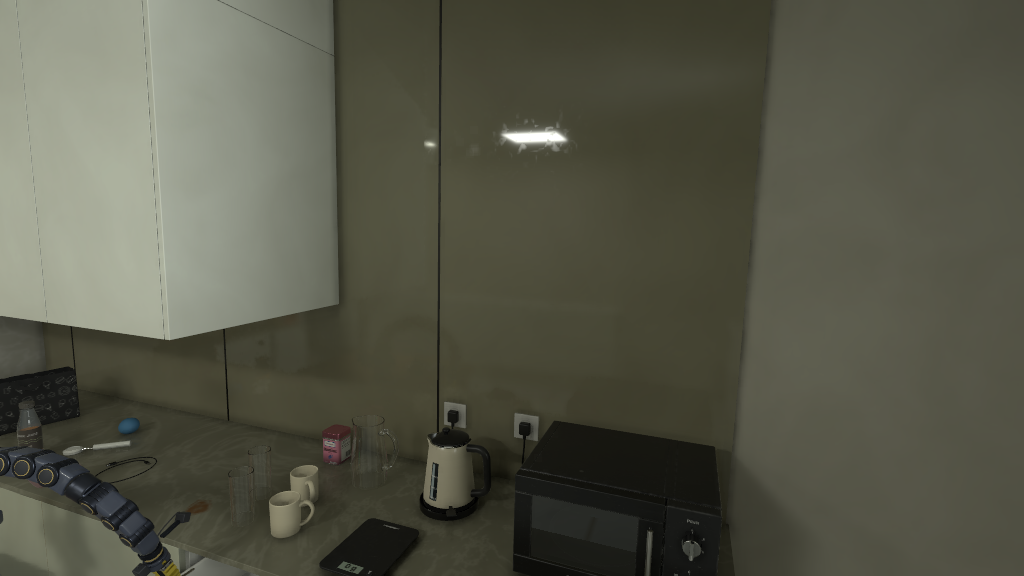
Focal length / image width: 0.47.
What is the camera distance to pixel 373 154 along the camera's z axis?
1718mm

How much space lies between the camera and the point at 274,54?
1484 millimetres

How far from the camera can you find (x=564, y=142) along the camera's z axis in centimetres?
148.8

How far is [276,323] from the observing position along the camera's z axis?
195.4 cm

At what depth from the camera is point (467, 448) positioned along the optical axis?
146.9 cm

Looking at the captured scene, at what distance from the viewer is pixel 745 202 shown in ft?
4.40

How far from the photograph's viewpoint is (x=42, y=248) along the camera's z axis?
1373 mm

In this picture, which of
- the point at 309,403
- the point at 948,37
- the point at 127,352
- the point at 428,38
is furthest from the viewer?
the point at 127,352

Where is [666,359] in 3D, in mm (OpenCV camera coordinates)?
(455, 211, 1458)

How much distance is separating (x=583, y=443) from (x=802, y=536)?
68.3 centimetres

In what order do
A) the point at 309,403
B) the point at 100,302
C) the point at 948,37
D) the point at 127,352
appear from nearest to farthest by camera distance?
the point at 948,37 → the point at 100,302 → the point at 309,403 → the point at 127,352

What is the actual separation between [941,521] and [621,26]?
1568 millimetres

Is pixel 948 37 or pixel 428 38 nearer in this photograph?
pixel 948 37

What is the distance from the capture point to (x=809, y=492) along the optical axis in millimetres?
1378

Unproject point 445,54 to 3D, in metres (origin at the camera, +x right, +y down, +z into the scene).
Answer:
(-0.213, -0.749, 1.586)

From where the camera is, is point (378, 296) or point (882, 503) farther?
point (378, 296)

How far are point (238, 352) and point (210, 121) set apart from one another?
1073 millimetres

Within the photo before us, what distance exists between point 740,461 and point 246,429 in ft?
6.06

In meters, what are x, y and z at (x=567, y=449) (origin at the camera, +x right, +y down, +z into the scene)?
(0.148, 0.430, 1.317)

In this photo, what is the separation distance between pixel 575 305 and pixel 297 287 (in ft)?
3.00

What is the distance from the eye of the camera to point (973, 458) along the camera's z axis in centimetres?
124.1

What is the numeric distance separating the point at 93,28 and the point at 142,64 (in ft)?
0.62
